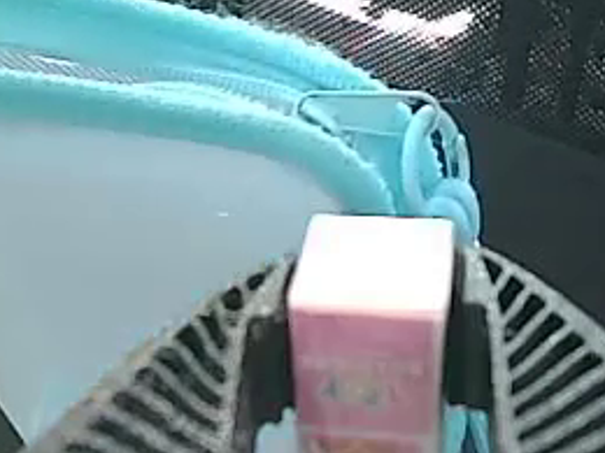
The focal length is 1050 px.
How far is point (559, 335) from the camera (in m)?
0.110
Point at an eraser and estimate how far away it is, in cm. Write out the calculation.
Pixel: (371, 419)
Endpoints: (298, 436), (440, 444)
Size in pixels = sqrt((440 - 298)^2 + (444 - 436)^2) = 142 px
True size: about 1.7 cm
Distance = focal length * true size / size in pixels = 1050 * 1.7 / 142 = 12.6 cm
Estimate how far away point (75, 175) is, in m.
0.207
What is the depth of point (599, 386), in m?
0.102
